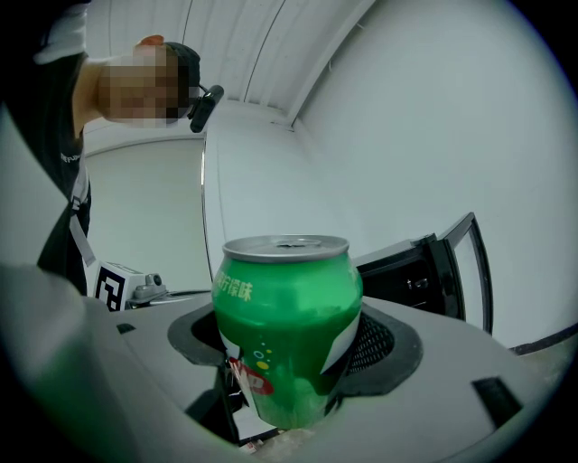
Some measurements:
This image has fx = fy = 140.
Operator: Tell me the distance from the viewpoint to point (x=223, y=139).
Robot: 103.6cm
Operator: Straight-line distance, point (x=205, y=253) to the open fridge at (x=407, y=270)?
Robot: 109.5cm
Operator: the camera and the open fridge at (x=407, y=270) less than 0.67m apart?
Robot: Yes
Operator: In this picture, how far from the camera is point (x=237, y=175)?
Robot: 96.0cm
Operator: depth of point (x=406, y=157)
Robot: 65.8cm
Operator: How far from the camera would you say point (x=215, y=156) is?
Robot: 93.6cm
